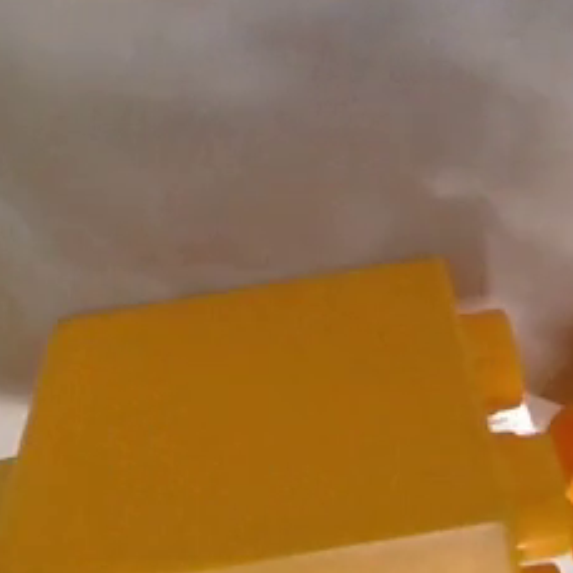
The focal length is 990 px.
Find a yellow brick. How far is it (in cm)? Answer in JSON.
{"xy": [262, 458], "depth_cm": 7.5}
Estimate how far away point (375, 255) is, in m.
0.095
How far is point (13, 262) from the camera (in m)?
0.093
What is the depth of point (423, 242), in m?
0.095
